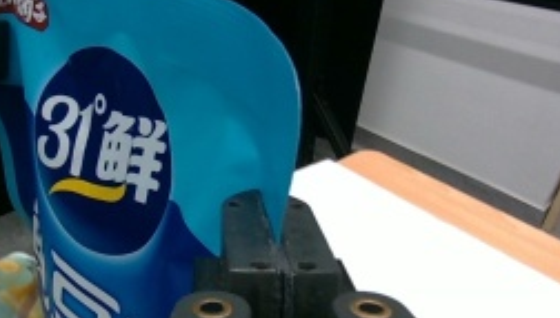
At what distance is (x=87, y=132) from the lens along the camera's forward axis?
0.537 ft

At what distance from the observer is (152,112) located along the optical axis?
0.149 metres

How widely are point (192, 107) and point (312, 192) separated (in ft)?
1.410

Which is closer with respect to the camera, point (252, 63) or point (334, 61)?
point (252, 63)

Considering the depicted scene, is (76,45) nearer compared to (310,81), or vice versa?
(76,45)

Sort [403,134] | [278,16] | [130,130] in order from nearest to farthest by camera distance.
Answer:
[130,130] < [278,16] < [403,134]

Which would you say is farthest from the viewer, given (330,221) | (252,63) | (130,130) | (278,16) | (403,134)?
(403,134)

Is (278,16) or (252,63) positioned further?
(278,16)

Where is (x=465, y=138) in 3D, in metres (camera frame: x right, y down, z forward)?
(0.571, -0.058, 1.599)

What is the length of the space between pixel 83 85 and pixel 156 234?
0.057 meters

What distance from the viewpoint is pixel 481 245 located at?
492 mm

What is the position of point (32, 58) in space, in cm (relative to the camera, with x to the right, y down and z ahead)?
(-9.1, -3.7, 17.1)

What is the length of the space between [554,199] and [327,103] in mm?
708

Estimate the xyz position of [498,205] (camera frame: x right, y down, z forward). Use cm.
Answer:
(67.5, 15.0, 159.0)

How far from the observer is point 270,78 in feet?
0.326

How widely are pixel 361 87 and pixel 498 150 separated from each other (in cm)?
45.2

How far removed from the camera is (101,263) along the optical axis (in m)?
0.172

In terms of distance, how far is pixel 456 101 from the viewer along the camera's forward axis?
5.188 feet

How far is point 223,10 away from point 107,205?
0.299ft

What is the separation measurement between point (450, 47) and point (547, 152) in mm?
406

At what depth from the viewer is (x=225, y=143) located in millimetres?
122

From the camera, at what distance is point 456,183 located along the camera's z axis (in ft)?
5.470

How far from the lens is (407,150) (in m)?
1.765
